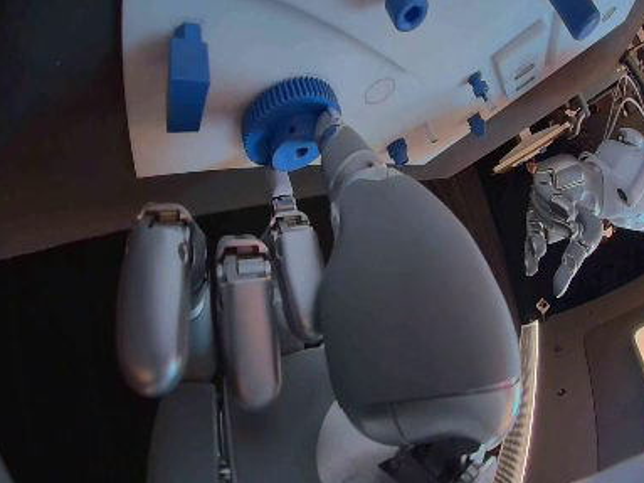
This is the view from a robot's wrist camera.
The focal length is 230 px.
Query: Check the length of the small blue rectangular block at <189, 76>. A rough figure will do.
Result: 31 millimetres
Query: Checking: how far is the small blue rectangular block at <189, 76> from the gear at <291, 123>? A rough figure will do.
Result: 61 millimetres
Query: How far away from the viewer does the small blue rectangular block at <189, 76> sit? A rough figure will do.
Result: 53 millimetres
